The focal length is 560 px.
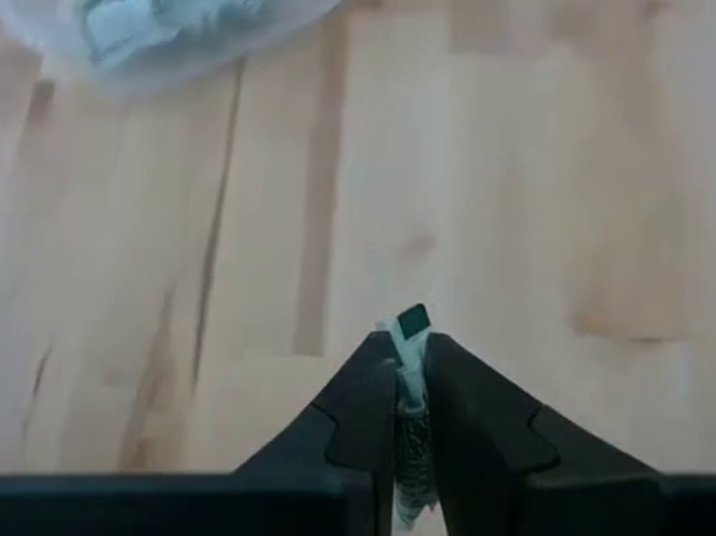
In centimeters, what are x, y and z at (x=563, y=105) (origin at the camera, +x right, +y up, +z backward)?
(10.0, 7.9, -27.2)

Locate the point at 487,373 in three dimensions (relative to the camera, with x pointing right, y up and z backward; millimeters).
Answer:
(20, -16, -86)

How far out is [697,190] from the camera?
25.6 cm

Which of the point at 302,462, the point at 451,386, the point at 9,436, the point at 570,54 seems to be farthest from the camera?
the point at 570,54

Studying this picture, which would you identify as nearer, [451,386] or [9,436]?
[451,386]

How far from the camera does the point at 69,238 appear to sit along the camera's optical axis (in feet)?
0.80

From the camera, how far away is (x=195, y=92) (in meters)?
0.27

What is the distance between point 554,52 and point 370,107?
0.10 meters

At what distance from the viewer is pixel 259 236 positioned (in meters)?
0.25

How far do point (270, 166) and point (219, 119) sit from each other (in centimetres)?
3.6

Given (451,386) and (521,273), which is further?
(521,273)

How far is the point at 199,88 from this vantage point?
0.888ft

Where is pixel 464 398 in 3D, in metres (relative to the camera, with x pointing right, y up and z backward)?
(0.015, -0.018, -0.077)

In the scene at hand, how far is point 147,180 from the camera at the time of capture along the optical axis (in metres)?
0.26

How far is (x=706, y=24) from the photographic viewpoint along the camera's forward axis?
292 mm

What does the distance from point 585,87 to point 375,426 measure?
0.849 ft

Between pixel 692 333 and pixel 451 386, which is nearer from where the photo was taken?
pixel 451 386

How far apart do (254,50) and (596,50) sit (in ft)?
0.57

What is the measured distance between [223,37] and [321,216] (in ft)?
0.32

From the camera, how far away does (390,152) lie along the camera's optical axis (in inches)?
10.30

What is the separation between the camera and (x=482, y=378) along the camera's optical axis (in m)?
0.09

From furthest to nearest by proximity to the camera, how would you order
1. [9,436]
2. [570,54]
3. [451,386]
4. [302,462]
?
[570,54]
[9,436]
[451,386]
[302,462]

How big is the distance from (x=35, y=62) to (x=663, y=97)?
313 mm
